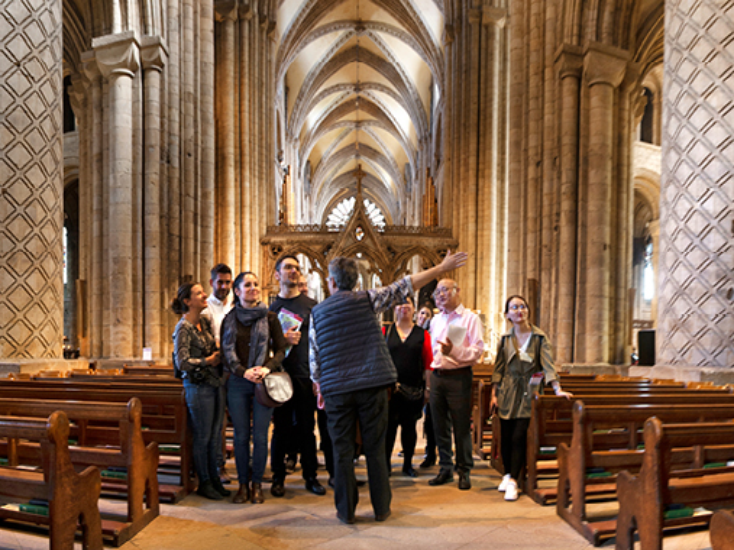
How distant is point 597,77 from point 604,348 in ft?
16.9

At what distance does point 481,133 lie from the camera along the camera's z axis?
65.0 ft

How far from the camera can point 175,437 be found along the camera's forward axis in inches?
153

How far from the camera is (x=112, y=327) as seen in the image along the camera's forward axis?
10.6m

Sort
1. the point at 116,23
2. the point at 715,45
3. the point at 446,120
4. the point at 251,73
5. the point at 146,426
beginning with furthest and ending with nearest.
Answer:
the point at 446,120 → the point at 251,73 → the point at 116,23 → the point at 715,45 → the point at 146,426

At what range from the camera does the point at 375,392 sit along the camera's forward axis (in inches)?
135

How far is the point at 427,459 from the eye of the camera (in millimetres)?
5091

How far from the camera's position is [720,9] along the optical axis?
640 centimetres

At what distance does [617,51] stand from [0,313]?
1112 cm

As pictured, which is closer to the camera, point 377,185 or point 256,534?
point 256,534

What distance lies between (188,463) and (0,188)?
3.93m

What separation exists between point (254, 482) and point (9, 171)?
442cm

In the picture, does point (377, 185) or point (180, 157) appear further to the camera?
point (377, 185)

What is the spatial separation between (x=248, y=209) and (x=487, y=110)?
28.8ft

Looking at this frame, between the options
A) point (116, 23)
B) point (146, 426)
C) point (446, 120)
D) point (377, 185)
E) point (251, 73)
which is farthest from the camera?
point (377, 185)

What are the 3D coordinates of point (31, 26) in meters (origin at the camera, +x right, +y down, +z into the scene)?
(-3.71, -2.74, 6.16)

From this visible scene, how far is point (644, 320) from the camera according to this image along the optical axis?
22.7m

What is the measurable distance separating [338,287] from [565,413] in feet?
8.04

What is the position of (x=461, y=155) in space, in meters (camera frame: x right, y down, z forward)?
(3.40, -4.34, 20.88)

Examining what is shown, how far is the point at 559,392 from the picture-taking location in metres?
4.07

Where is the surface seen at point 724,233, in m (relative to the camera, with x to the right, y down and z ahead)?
(3.83, -0.44, 6.28)

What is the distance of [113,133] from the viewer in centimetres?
1059

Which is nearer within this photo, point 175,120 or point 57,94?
point 57,94
